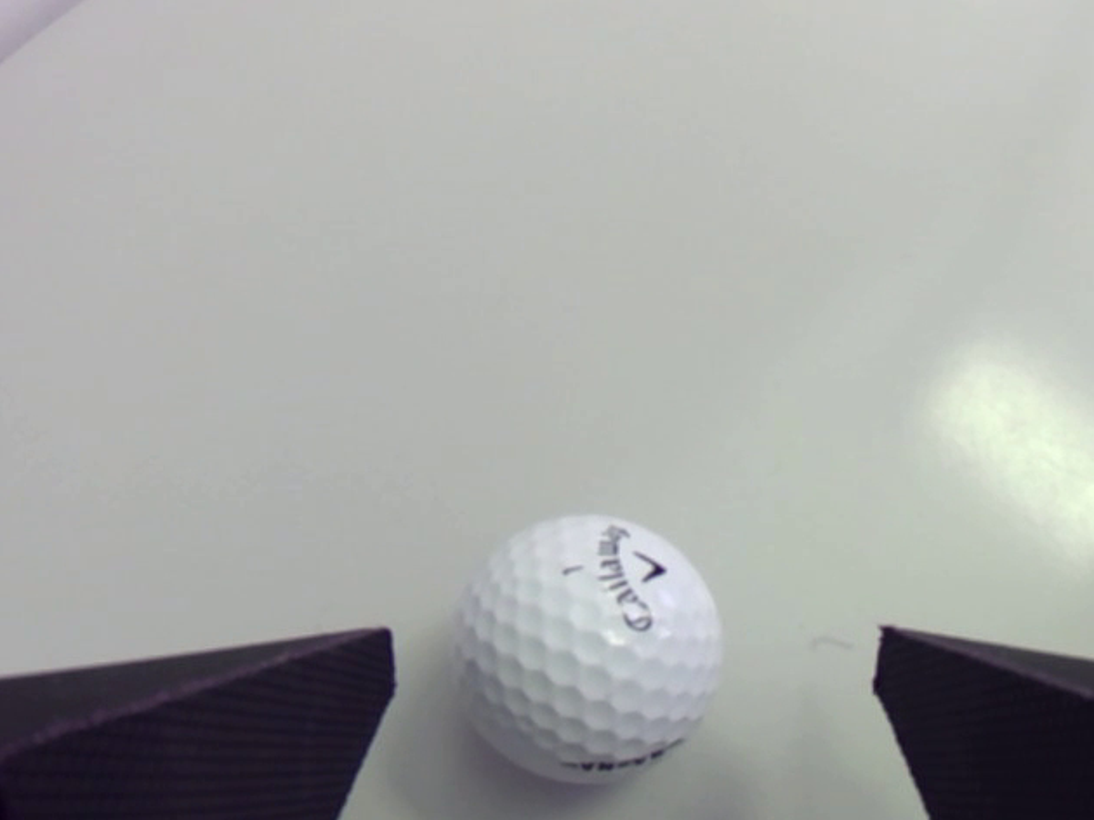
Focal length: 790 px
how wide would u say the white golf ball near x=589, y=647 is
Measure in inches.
1.6 in, roughly.
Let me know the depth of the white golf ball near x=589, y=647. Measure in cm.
Looks like 10.6 cm.
